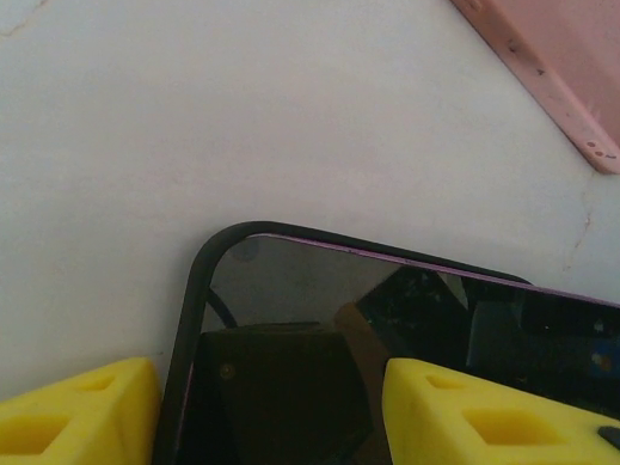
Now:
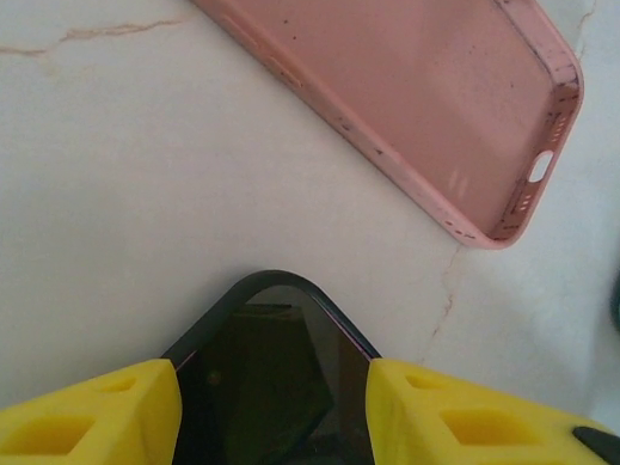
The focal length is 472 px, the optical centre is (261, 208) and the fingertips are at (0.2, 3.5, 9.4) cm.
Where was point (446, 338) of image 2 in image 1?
[586, 252]
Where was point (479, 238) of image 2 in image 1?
[619, 158]
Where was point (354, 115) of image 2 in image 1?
[521, 36]
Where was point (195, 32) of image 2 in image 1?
out of view
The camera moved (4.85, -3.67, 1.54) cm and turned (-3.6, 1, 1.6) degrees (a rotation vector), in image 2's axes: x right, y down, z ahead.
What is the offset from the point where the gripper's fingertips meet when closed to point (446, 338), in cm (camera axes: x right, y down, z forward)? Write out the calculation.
In image 1: (586, 252)
Lens distortion: small
Without the rotation = (586, 252) rotated by (3.6, -1, -1.6) degrees = (574, 213)
Parallax in x = 574 - 446 = 128 px
Pixels from centre = 574 - 261 = 313 px
Depth = (focal length × move right - pixels from centre × move ahead) / parallax = (472 × 4.85 - 313 × 1.54) / 128 = (2289.2 - 482.02) / 128 = 1807.18 / 128 = 14.1 cm
Right of the camera = (x - centre x) × depth / focal length = (446 - 261) × 14.1 / 472 = 5.5 cm
Down from the camera = (y - centre y) × depth / focal length = (338 - 208) × 14.1 / 472 = 3.9 cm
Offset = (right, down, depth) - fingertips = (5.5, 3.9, 14.1) - (0.2, 3.5, 9.4) = (5.3, 0.4, 4.7) cm
Between the fingers? no
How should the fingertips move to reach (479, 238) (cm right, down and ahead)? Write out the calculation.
In image 1: (619, 158)
Lens distortion: small
Without the rotation = (619, 158) rotated by (3.6, -1, -1.6) degrees = (607, 119)
Parallax in x = 607 - 479 = 128 px
Pixels from centre = 607 - 261 = 346 px
Depth = (focal length × move right - pixels from centre × move ahead) / parallax = (472 × 4.85 - 346 × 1.54) / 128 = (2289.2 - 532.84) / 128 = 1756.36 / 128 = 13.7 cm
Right of the camera = (x - centre x) × depth / focal length = (479 - 261) × 13.7 / 472 = 6.3 cm
Down from the camera = (y - centre y) × depth / focal length = (238 - 208) × 13.7 / 472 = 0.9 cm
Offset = (right, down, depth) - fingertips = (6.3, 0.9, 13.7) - (0.2, 3.5, 9.4) = (6.1, -2.6, 4.3) cm
Between the fingers? no
